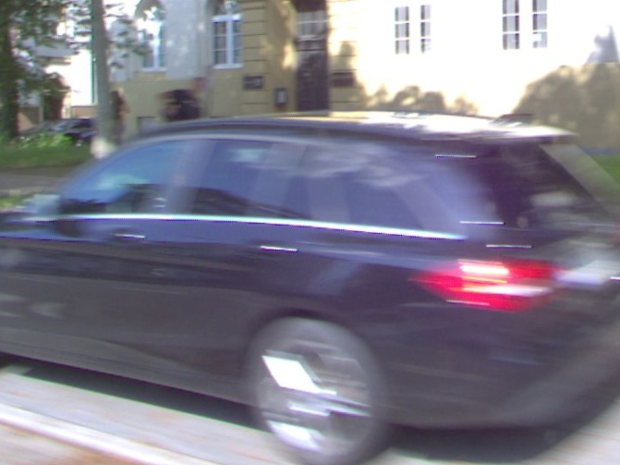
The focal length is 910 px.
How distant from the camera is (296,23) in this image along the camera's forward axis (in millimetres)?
26075

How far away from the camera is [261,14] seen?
1010 inches

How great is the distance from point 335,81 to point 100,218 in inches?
766

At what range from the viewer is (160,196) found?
4.68 meters

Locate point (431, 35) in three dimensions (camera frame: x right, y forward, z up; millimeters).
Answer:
(3132, 23000, 4878)

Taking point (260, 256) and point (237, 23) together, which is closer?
point (260, 256)

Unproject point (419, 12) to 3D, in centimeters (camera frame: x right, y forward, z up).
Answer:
(285, 2311, 548)

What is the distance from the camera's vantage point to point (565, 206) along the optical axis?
3.83m

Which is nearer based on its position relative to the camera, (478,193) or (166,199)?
(478,193)

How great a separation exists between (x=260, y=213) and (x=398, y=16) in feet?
73.6

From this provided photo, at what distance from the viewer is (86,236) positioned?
4892 mm

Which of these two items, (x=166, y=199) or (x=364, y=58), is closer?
(x=166, y=199)

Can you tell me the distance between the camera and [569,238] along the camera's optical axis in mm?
3716

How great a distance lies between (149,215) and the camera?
4721mm

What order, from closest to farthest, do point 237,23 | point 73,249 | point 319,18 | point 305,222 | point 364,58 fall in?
point 305,222
point 73,249
point 364,58
point 319,18
point 237,23

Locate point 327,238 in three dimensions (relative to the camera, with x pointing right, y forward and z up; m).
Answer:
(0.08, 3.83, -0.02)

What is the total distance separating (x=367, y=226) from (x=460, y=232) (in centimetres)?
45

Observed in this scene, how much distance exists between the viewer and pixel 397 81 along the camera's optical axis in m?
23.3

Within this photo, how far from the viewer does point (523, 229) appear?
368cm

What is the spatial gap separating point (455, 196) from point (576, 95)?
1734cm

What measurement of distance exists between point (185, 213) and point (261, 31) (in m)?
21.8

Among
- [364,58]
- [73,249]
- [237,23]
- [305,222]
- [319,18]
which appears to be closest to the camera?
[305,222]

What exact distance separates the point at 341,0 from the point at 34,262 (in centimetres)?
1955
